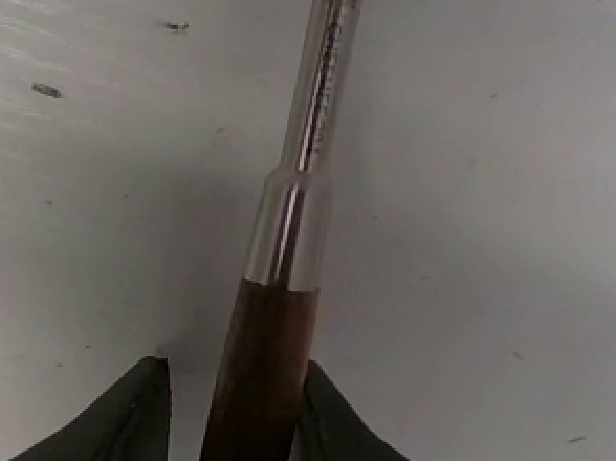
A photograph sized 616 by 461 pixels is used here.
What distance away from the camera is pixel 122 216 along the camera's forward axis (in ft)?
0.443

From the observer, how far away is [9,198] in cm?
13.2

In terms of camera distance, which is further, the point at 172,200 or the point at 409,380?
the point at 409,380

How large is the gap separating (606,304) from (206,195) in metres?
0.075

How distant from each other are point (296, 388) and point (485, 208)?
0.151 feet

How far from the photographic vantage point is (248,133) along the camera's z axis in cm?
13.0

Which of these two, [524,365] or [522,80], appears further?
[524,365]

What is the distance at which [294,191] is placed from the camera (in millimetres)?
114

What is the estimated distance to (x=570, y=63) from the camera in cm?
12.9

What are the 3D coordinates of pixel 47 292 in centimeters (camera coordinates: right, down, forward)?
(-4.6, 1.1, 14.1)

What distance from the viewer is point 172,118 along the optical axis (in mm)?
128

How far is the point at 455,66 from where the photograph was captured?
0.128 m

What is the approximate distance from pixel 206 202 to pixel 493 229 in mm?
49

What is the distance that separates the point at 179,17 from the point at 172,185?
0.027 meters

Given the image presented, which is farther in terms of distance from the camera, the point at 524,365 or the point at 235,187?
the point at 524,365

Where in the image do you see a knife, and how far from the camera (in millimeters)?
(330, 45), 123 millimeters

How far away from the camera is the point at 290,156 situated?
0.413ft

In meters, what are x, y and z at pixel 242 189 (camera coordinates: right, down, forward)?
(-0.011, -0.007, 0.134)
